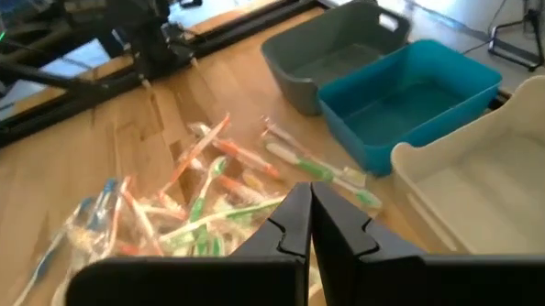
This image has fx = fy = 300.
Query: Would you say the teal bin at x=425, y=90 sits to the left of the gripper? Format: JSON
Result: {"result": false}
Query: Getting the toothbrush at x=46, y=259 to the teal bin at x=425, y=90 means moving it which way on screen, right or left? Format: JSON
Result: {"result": "right"}
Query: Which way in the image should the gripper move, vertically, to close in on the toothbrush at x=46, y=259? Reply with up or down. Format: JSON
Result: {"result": "down"}
